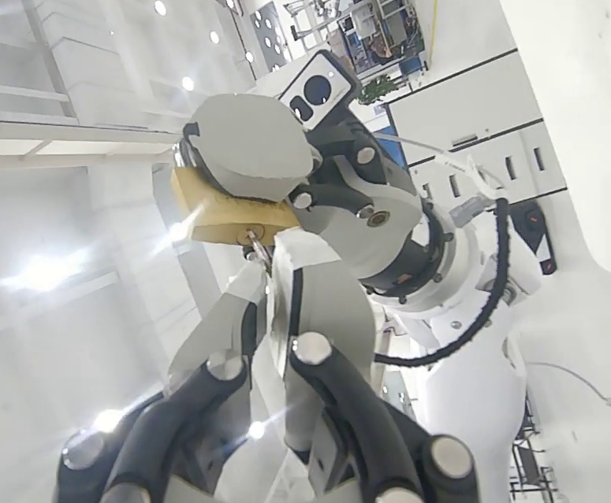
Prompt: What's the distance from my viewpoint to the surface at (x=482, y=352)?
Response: 0.39 m

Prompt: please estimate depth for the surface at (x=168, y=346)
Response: 3.74 m

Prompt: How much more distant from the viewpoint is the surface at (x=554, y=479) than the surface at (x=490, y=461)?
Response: 4.38 m

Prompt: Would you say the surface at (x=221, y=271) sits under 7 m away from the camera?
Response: yes

